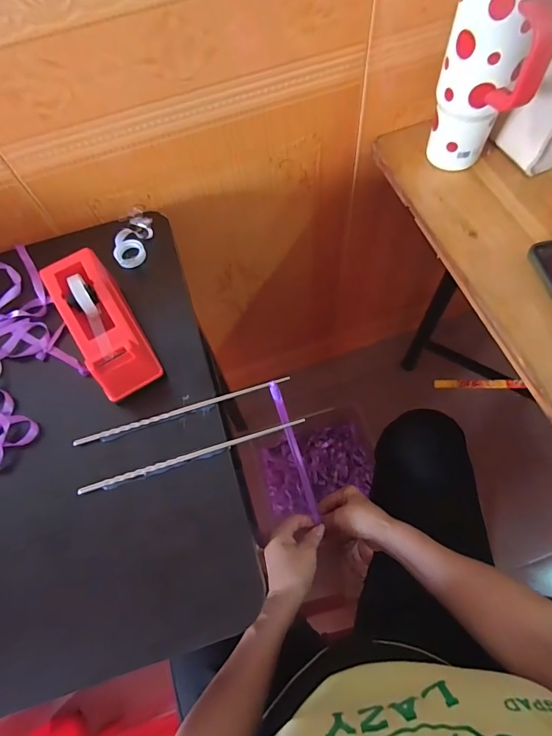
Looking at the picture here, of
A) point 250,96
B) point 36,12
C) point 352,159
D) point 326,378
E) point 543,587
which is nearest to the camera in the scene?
point 36,12

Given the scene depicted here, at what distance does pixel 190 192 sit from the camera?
574mm

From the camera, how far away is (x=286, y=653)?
0.518 metres

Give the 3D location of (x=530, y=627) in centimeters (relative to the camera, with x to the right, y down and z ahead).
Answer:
(23.6, 24.1, 36.5)

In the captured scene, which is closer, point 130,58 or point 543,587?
point 130,58

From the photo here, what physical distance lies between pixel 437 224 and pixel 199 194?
0.339 m

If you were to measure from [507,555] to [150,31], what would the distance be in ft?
4.096

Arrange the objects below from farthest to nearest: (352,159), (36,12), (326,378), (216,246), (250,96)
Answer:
(326,378), (216,246), (352,159), (250,96), (36,12)

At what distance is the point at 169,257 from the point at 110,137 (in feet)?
0.502

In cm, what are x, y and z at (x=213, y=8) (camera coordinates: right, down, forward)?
(-6.3, -36.4, 39.8)

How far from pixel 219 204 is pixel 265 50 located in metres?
0.211

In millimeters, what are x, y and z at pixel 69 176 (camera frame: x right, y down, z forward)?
(-262, -242, 497)

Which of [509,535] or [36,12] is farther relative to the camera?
[509,535]

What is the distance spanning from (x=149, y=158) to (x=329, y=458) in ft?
2.542

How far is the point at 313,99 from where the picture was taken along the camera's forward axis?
514 mm

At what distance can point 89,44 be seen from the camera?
392 millimetres

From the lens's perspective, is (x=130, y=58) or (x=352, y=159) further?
(x=352, y=159)

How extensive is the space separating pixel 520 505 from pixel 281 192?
93.1 centimetres

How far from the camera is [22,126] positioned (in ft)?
1.419

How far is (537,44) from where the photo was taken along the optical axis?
1.210 feet

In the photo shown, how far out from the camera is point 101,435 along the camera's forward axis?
1.302ft

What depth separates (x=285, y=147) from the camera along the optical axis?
560 mm

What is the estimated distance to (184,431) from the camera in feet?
1.280
